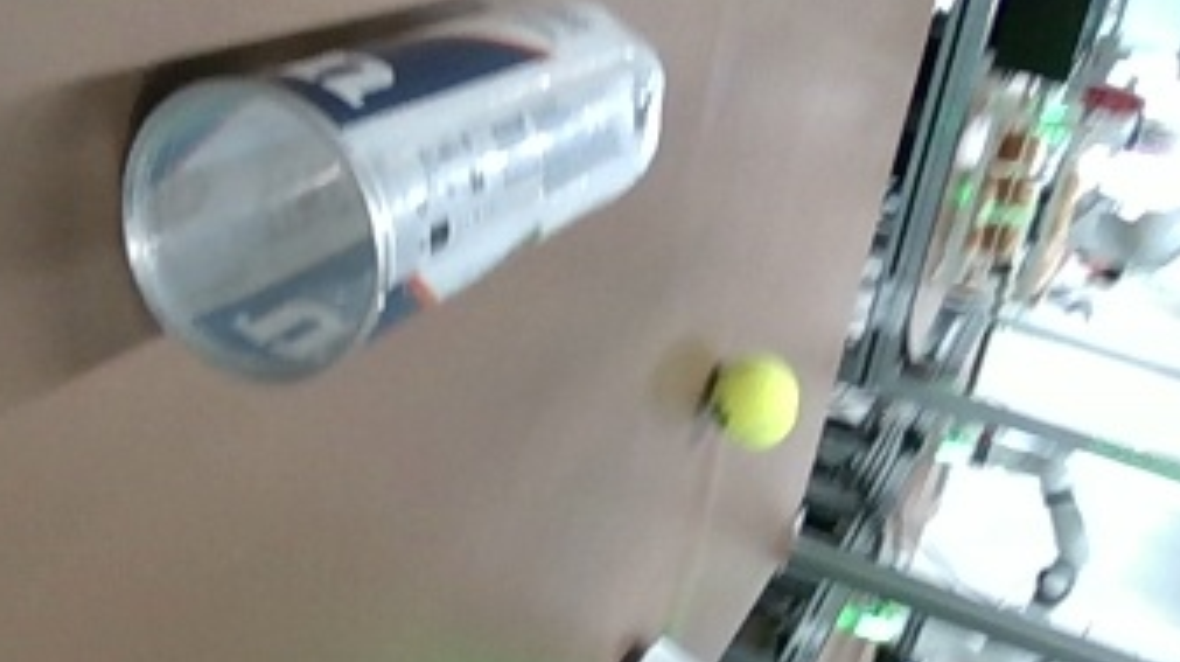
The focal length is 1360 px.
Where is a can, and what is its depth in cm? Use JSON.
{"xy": [309, 201], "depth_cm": 32.9}
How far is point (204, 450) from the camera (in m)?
0.409
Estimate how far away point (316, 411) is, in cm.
46.8
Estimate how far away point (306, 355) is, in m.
0.339
